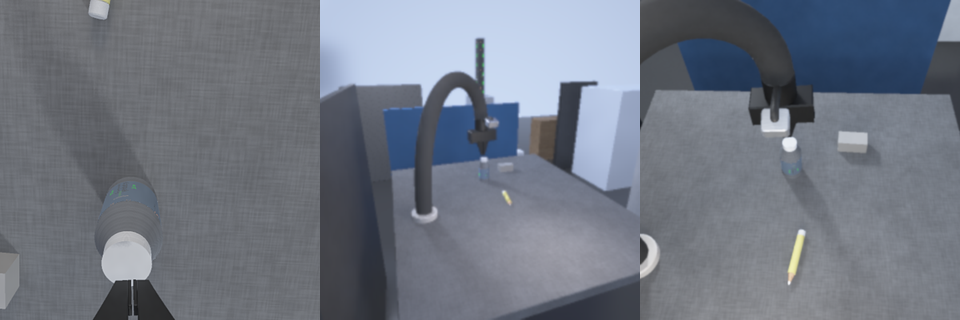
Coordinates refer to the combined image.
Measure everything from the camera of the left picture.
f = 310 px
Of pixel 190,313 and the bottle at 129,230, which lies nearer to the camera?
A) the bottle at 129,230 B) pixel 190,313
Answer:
A)
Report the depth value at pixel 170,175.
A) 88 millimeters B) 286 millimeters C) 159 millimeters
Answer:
B)
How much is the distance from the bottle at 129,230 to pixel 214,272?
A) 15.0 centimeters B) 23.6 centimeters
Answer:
A)
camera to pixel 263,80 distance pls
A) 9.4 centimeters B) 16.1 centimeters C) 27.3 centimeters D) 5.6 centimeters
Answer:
C)
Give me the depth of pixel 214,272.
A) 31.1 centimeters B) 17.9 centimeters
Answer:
A)
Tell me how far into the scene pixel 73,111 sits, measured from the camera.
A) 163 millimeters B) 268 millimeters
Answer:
B)
